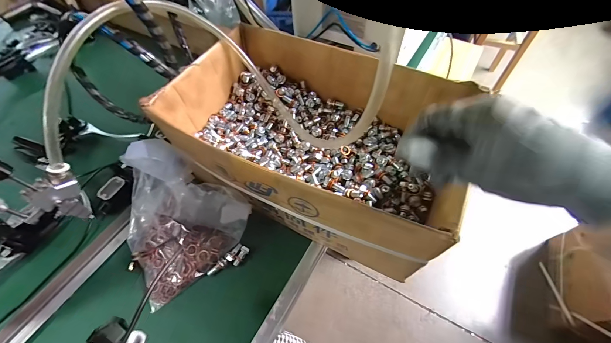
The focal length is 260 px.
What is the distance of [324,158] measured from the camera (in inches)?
15.98

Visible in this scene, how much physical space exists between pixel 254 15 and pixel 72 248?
45.0 cm

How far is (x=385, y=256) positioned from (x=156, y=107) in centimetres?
34.5

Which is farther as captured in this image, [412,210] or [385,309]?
[385,309]

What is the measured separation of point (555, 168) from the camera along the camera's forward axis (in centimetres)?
15.3

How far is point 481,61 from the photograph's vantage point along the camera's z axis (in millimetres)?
1736

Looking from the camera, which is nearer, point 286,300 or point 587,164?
point 587,164

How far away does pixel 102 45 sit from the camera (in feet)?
2.320

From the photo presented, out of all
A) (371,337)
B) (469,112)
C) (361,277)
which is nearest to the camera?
(469,112)

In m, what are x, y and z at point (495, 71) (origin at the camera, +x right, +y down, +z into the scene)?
(1.218, -0.643, 1.691)

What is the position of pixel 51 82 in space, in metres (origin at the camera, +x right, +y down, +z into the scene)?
(-0.256, -0.089, 0.266)

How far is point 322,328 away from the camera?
94.6 centimetres

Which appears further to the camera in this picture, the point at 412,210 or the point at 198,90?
the point at 198,90

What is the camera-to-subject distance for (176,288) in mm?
360

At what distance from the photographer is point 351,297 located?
3.321ft

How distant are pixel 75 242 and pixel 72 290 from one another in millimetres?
73

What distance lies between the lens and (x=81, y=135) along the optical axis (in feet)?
1.643

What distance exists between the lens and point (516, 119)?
0.550 ft

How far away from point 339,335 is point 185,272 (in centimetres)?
78.7

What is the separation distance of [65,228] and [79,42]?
0.303 meters

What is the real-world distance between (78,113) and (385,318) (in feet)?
3.627

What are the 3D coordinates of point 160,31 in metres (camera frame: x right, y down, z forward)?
(-0.186, -0.180, 0.338)

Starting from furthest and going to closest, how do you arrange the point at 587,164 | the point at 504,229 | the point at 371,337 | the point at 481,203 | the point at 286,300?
the point at 481,203, the point at 504,229, the point at 371,337, the point at 286,300, the point at 587,164
